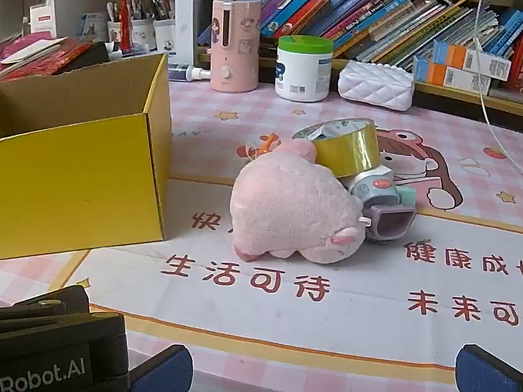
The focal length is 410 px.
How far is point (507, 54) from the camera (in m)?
0.685
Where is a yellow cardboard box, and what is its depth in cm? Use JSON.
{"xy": [49, 163], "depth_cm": 26.5}
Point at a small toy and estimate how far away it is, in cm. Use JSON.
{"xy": [289, 205], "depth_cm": 30.0}
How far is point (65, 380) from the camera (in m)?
0.063
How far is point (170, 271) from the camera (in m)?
0.318
